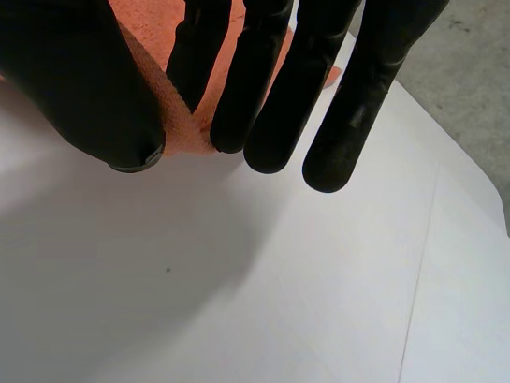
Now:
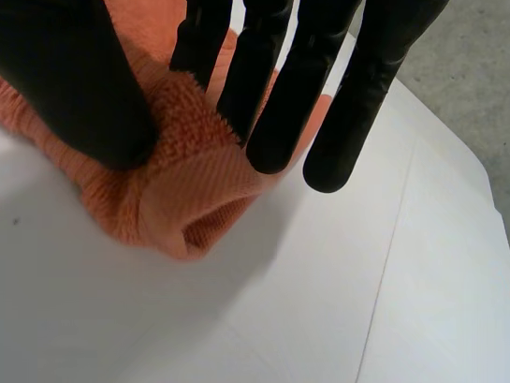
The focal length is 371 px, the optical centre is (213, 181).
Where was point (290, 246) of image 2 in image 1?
[344, 279]
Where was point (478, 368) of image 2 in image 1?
[489, 382]
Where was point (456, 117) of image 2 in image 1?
[474, 143]
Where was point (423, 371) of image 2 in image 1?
[445, 382]
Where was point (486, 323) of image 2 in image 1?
[496, 343]
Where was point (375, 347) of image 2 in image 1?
[409, 362]
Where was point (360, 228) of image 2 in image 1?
[395, 260]
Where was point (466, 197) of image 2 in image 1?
[481, 225]
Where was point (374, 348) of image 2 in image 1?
[408, 363]
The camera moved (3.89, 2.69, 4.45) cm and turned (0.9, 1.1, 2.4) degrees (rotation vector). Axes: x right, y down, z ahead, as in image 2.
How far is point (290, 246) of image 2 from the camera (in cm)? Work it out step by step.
In image 1: (344, 279)
Lens distortion: small
With the camera's turn undone = (344, 279) rotated by (-0.9, -1.1, -2.4) degrees = (341, 279)
Disparity in x = 341 - 290 = 51 px
Pixels from centre = 341 - 213 = 128 px
Depth = (focal length * move right - pixels from centre * move ahead) / disparity = (371 * 3.89 - 128 * 4.45) / 51 = (1443.19 - 569.6) / 51 = 873.59 / 51 = 17.1 cm
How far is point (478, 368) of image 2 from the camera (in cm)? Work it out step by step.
In image 1: (489, 382)
Lens distortion: small
With the camera's turn undone = (489, 382) rotated by (-0.9, -1.1, -2.4) degrees = (489, 375)
Disparity in x = 489 - 478 = 11 px
Pixels from centre = 489 - 213 = 276 px
Depth = (focal length * move right - pixels from centre * move ahead) / disparity = (371 * 3.89 - 276 * 4.45) / 11 = (1443.19 - 1228.2) / 11 = 214.99 / 11 = 19.5 cm
